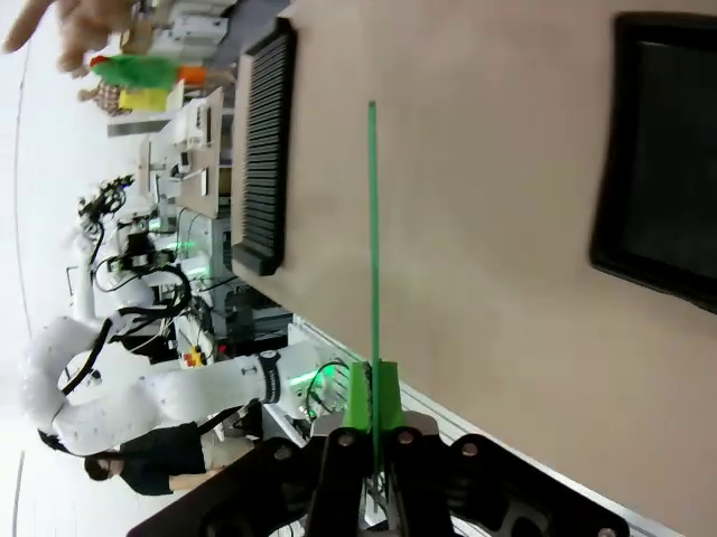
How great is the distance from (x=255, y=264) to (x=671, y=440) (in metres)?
0.688

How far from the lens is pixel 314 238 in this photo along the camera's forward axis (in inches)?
25.29

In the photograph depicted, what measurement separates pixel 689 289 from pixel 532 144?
0.178m

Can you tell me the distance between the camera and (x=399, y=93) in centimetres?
44.3

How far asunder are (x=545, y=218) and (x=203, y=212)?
1.914m

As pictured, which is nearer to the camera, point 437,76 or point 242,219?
point 437,76

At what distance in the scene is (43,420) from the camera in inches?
24.83

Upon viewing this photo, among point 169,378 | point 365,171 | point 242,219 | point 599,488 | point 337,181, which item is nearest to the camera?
point 599,488

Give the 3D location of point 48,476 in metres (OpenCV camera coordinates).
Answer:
(-2.786, 1.776, 2.499)

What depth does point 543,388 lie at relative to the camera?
32.2cm

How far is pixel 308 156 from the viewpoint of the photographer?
0.636m

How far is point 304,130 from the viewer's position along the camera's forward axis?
2.105 feet

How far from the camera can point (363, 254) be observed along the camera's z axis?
0.533m

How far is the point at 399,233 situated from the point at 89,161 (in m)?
4.917

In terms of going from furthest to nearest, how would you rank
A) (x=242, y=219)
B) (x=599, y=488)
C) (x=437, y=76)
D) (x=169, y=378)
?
1. (x=242, y=219)
2. (x=169, y=378)
3. (x=437, y=76)
4. (x=599, y=488)

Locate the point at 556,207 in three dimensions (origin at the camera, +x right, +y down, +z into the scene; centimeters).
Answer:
(16.0, -5.7, 30.1)

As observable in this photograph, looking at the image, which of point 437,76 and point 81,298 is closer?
point 437,76

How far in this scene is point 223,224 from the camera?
5.995ft

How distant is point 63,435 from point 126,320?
1.140 ft

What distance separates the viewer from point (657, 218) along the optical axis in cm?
22.3

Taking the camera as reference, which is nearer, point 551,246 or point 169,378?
point 551,246

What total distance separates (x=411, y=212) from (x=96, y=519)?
11.374ft

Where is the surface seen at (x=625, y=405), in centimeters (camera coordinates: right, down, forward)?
(20.6, 10.0, 25.5)
